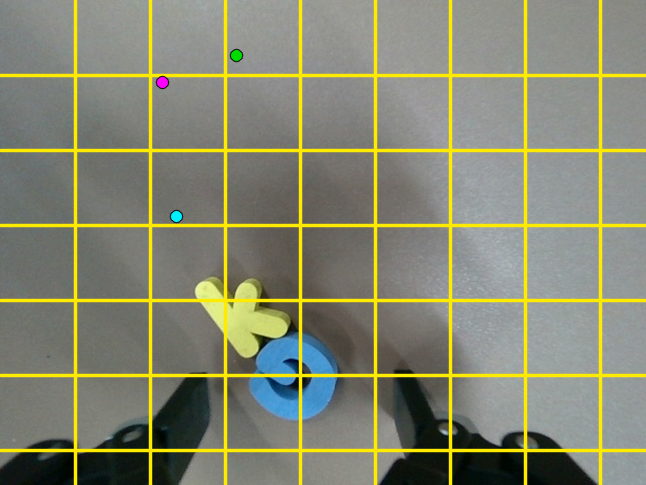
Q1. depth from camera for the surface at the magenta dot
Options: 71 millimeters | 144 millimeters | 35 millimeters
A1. 144 millimeters

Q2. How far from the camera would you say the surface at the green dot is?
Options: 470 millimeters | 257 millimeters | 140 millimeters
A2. 140 millimeters

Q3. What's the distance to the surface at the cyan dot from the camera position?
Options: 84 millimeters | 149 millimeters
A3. 149 millimeters

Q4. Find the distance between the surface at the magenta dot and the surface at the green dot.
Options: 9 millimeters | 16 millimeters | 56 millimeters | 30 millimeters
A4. 30 millimeters

